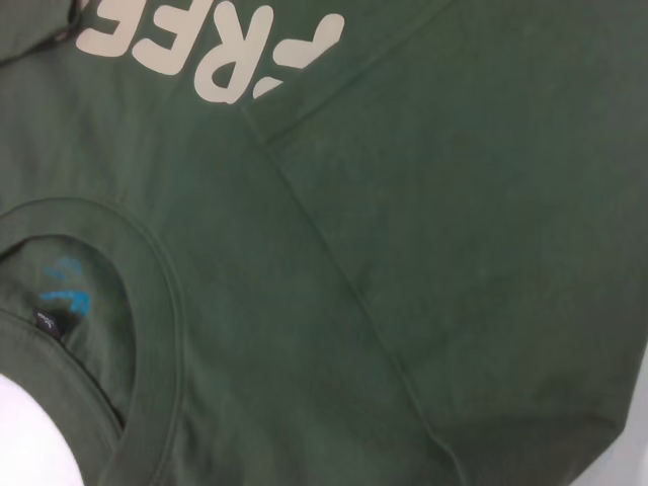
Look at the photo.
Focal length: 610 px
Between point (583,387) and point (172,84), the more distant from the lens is point (172,84).
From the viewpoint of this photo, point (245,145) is 11.3 inches away.
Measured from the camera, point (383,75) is 10.6 inches away.
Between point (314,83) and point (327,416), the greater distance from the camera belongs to point (314,83).
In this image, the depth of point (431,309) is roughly 9.3 inches.
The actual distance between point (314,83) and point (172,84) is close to 3.1 inches.
